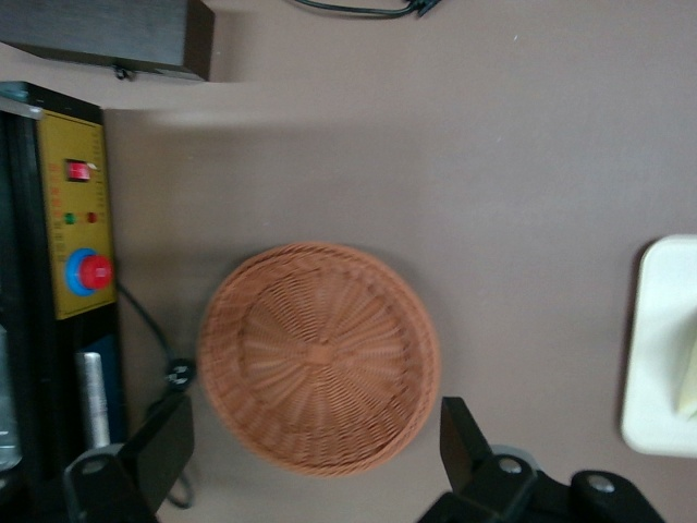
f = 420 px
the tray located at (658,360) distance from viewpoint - 508 millimetres
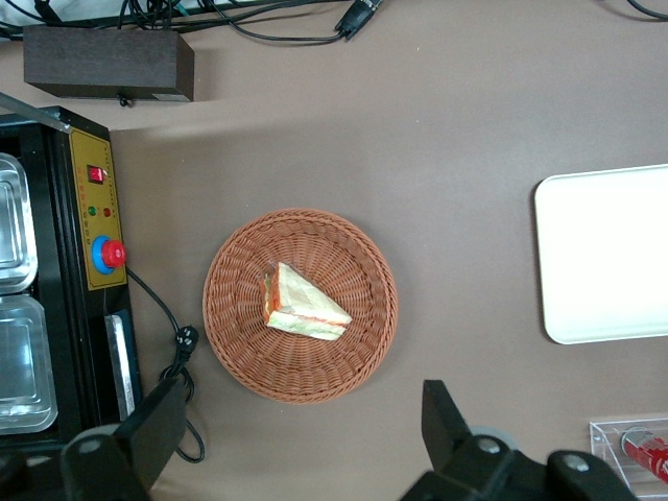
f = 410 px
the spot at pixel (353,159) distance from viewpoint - 645 millimetres
